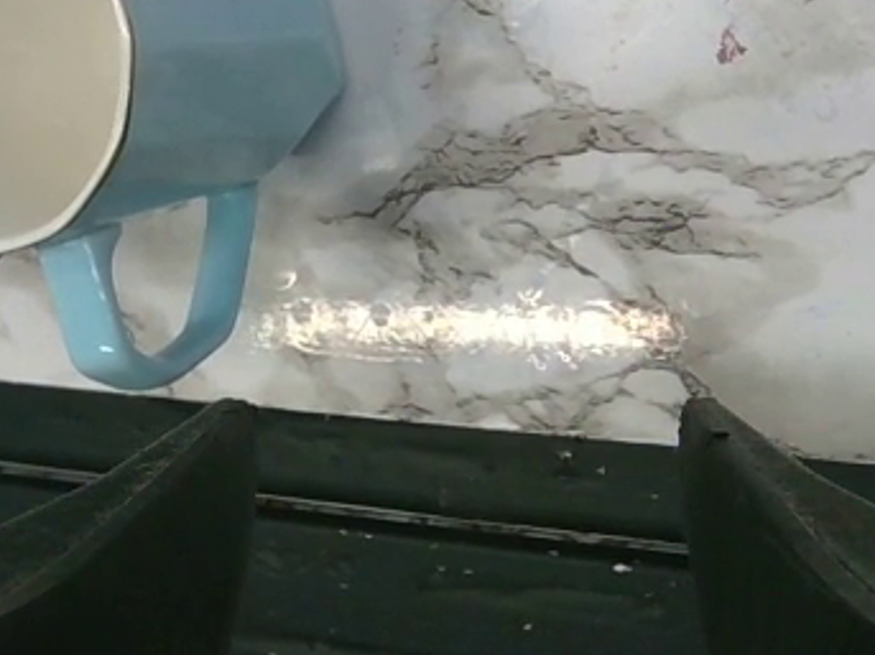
Would cropping away the left half of the photo leave the handle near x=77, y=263 in it?
(A) yes
(B) no
B
Once the picture is rotated 180 degrees, which would have the larger top-origin y pixel value, the light blue mug or the handle?
(A) the handle
(B) the light blue mug
B
From the camera's view, to which side is the light blue mug displaced from the gripper, left or right?
(A) right
(B) left
B
If this photo were printed across a two-page spread, which page would the handle be on, left or right?
(A) right
(B) left
B
